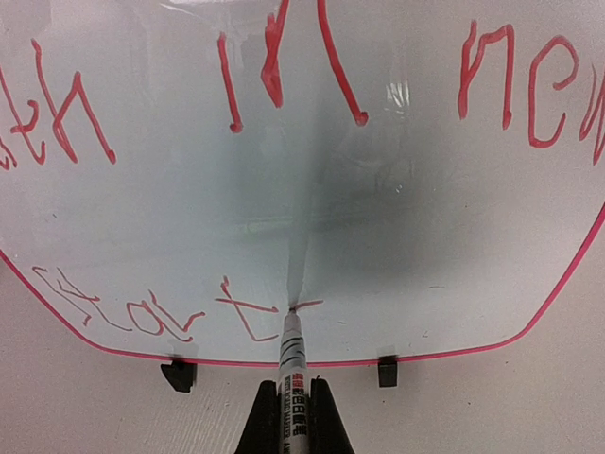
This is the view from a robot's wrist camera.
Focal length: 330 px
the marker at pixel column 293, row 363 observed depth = 0.106 m
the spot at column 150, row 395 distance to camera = 0.233 m
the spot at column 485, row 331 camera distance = 0.177 m
